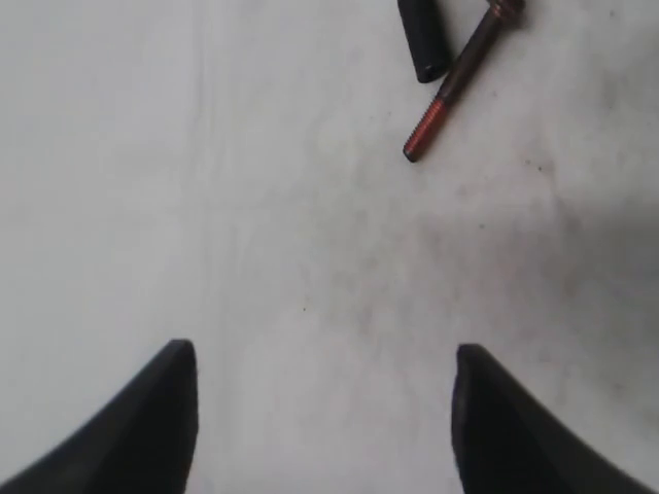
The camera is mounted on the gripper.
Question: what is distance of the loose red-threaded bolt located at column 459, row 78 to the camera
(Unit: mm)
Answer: From the lens, the loose red-threaded bolt located at column 459, row 78 is about 198 millimetres away.

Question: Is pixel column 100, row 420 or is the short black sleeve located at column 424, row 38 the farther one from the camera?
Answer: Of the two, pixel column 100, row 420 and the short black sleeve located at column 424, row 38, the farther is the short black sleeve located at column 424, row 38.

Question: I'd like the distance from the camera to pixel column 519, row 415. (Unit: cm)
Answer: The distance from the camera to pixel column 519, row 415 is 9.1 centimetres.

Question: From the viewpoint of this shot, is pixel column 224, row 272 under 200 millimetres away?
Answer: no

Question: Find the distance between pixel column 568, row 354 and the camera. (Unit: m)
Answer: Pixel column 568, row 354 has a depth from the camera of 0.197 metres.

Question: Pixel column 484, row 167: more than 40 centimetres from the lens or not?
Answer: no

